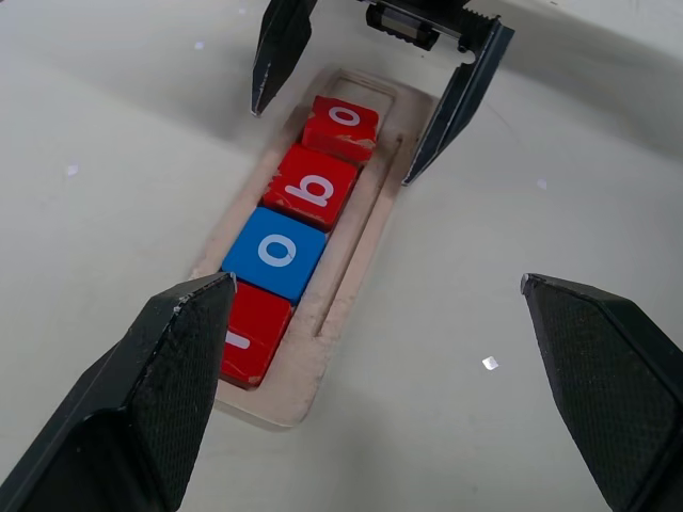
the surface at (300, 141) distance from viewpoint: 19.2 cm
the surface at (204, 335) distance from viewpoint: 8.2 cm
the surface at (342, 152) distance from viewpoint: 18.2 cm
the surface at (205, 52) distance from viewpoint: 21.3 cm
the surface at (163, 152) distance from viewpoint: 18.5 cm
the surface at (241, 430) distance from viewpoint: 13.5 cm
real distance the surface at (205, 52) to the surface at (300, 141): 7.6 cm
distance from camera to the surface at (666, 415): 5.8 cm
